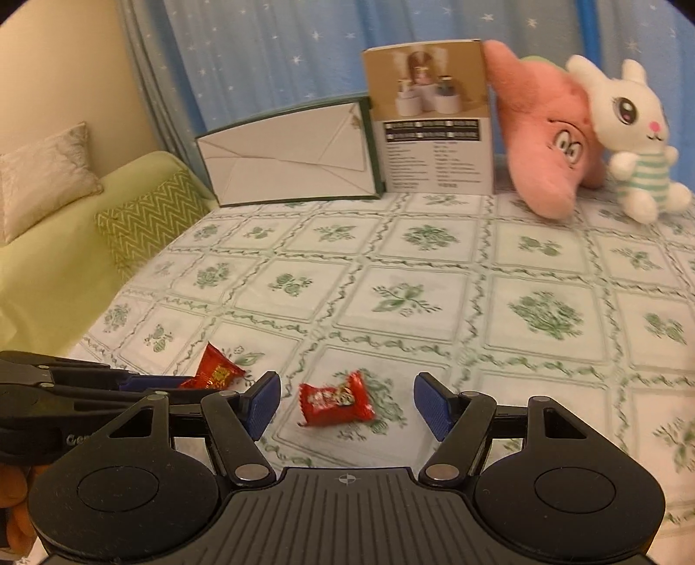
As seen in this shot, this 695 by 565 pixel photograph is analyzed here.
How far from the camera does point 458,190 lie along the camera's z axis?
346 millimetres

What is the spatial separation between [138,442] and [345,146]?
359mm

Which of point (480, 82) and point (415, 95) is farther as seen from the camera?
point (415, 95)

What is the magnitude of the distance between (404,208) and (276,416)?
25.6 cm

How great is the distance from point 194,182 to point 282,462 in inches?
48.21

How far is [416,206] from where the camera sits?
341 millimetres

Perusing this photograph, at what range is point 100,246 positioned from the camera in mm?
891

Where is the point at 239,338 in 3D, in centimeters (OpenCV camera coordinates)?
(-8.1, 2.9, 23.8)

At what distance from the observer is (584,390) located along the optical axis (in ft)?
0.462

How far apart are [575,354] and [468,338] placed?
0.230ft

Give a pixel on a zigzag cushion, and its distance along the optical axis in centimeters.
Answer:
[143,221], 91.7 centimeters

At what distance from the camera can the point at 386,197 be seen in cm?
37.4

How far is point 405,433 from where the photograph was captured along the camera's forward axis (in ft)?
0.511

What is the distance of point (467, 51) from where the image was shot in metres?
0.239

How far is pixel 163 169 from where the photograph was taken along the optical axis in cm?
102.2

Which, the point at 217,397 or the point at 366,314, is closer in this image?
the point at 217,397

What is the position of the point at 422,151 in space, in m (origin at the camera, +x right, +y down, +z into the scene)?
(0.086, -0.170, 0.335)

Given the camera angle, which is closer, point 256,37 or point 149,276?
point 149,276
